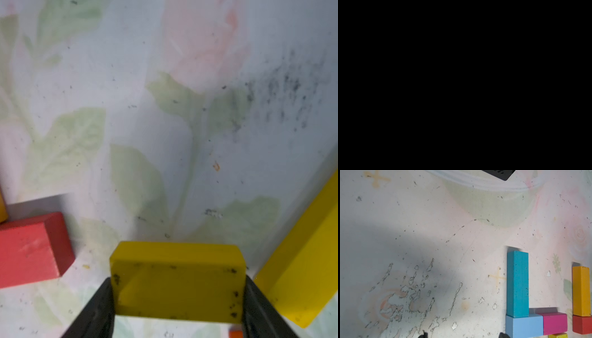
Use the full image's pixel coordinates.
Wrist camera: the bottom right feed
Operator: Approach-axis distance from fingertips to the light blue block at pixel (523, 326), please.
[A] 49 mm [B] 82 mm
Robot: [A] 49 mm
Operator: sideways move needed to align with the light blue block at pixel (523, 326)?
[A] right by 83 mm [B] left by 83 mm
Robot: [A] right by 83 mm
